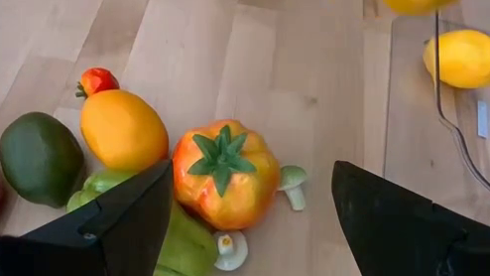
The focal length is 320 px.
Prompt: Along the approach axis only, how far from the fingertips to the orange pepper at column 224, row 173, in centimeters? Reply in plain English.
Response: 9.2 cm in the pointing direction.

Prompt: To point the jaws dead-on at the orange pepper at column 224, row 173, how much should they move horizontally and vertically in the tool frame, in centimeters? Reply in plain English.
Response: Move the gripper 1.2 cm to the left and 5.2 cm down.

